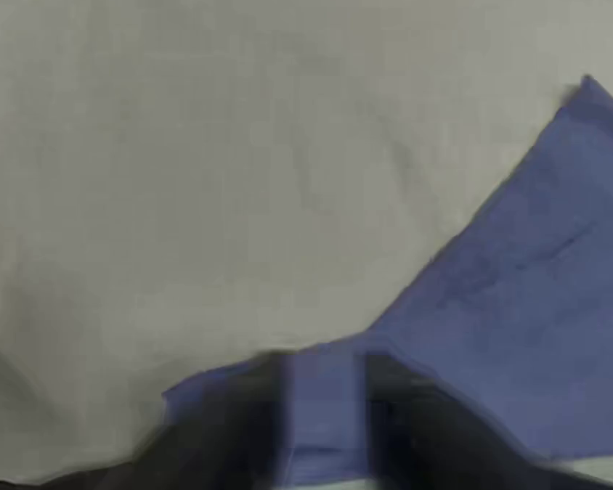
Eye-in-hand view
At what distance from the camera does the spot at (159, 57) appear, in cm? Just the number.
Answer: 23.5
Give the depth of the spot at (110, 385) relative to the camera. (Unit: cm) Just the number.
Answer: 15.8
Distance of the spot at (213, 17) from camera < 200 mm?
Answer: No
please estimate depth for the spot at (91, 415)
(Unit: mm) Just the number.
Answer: 151
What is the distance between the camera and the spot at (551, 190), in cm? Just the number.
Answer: 26.2
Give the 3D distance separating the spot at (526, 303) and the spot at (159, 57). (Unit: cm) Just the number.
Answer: 27.2
